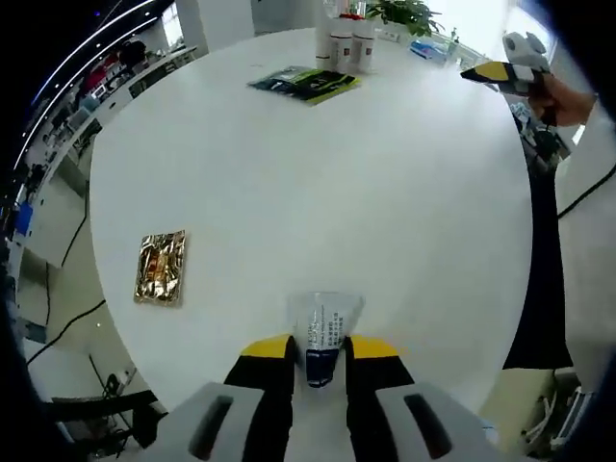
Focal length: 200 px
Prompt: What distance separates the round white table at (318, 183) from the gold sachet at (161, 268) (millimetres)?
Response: 156 mm

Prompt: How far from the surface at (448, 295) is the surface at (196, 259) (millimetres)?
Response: 199 mm

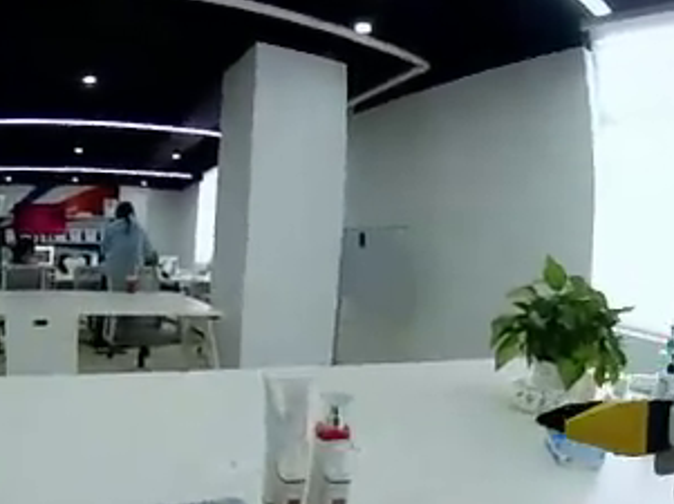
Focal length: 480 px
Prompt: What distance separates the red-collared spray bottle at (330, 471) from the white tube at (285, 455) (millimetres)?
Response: 53 mm

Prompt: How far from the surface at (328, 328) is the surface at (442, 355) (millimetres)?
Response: 823 mm

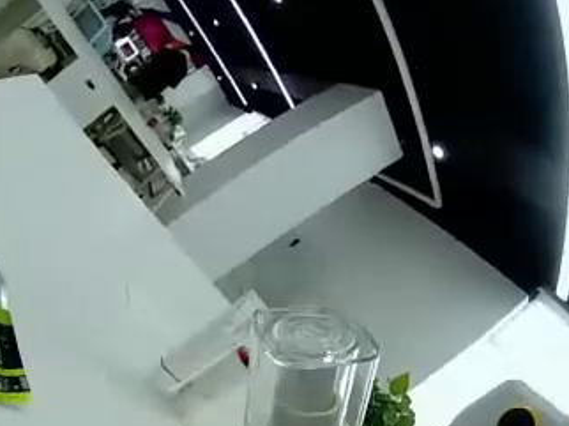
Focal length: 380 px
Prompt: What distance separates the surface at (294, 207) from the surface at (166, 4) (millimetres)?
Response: 4994 mm

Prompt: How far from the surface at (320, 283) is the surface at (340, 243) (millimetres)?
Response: 528 mm

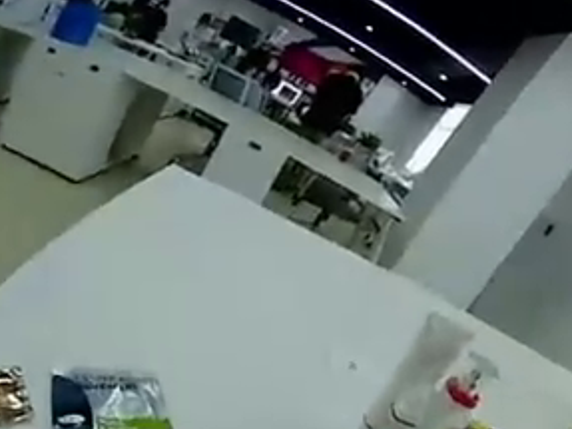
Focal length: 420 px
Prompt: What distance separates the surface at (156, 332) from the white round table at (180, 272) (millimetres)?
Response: 162 mm

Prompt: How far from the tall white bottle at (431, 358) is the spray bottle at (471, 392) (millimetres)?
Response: 62 mm

